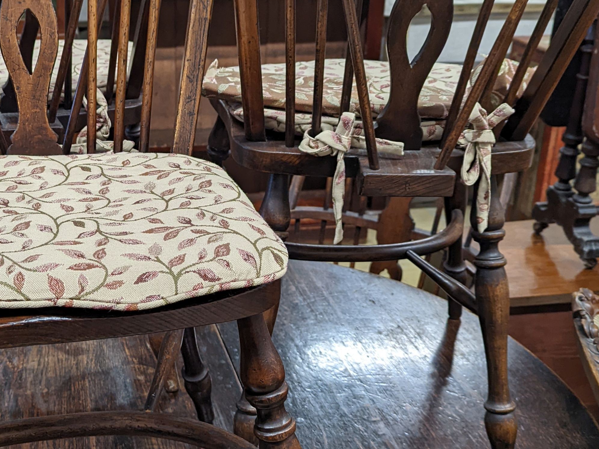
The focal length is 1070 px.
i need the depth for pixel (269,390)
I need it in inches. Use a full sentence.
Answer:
The estimated depth of pixel (269,390) from the camera is 35.0 inches.
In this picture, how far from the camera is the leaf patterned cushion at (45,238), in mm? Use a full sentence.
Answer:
The leaf patterned cushion at (45,238) lies at roughly 885 millimeters from the camera.
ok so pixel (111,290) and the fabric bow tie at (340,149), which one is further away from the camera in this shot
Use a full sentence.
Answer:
In this photo, of pixel (111,290) and the fabric bow tie at (340,149), the more distant one is the fabric bow tie at (340,149).
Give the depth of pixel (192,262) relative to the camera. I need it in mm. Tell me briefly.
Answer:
The range from the camera to pixel (192,262) is 846 millimeters.
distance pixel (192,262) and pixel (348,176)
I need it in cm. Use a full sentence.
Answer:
The real-world distance between pixel (192,262) and pixel (348,176) is approximately 33.8 centimeters.
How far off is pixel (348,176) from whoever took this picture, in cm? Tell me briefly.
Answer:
The camera is separated from pixel (348,176) by 112.9 centimeters.
